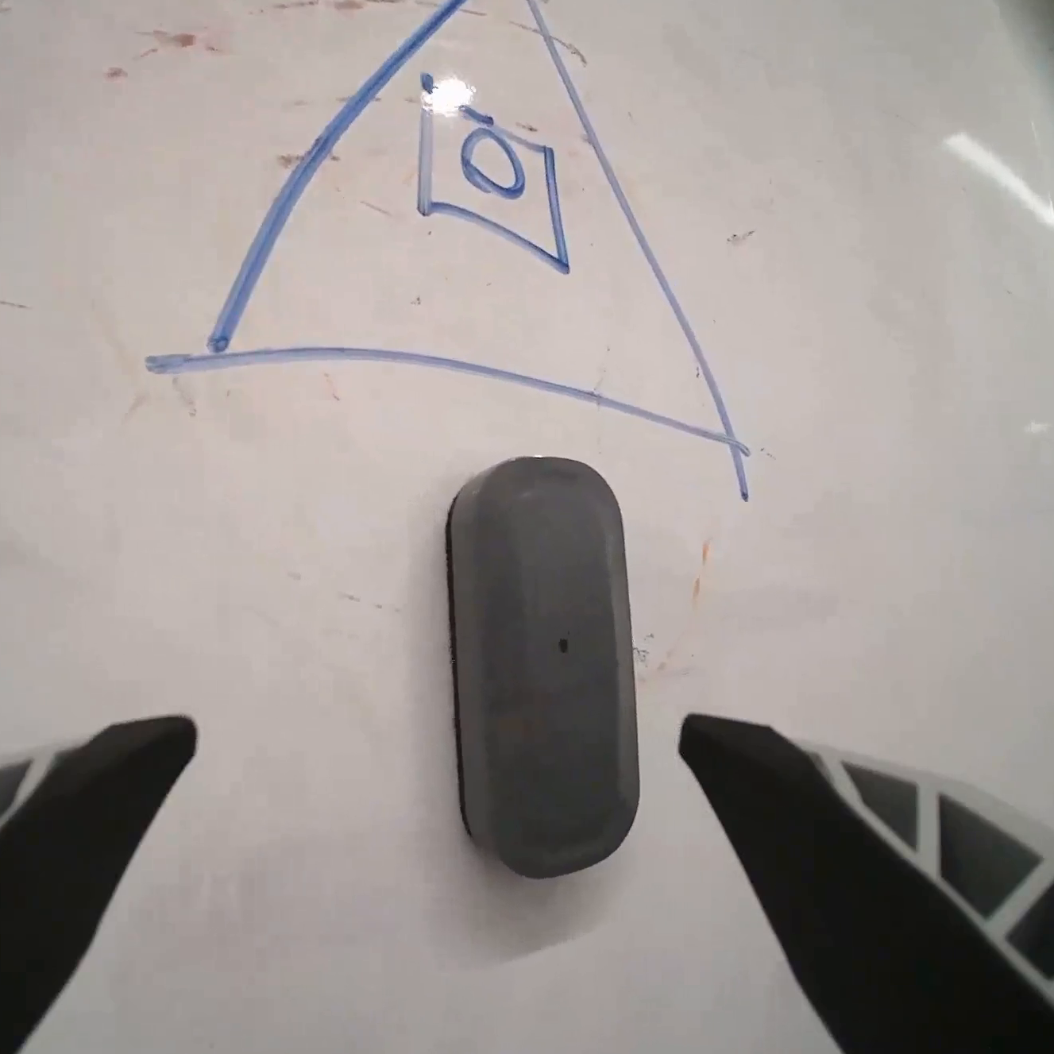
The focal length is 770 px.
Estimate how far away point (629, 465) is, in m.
0.284
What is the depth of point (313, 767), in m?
0.210
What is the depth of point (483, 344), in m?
0.257
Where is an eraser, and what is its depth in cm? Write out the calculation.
Position in the image: (542, 673)
Edges: (530, 456), (555, 876)
Size in the image = sqrt((555 - 530)^2 + (876 - 456)^2) = 421 px
Physical size: about 12.3 cm
Depth = focal length * physical size / size in the image = 770 * 12.3 / 421 = 22.5 cm
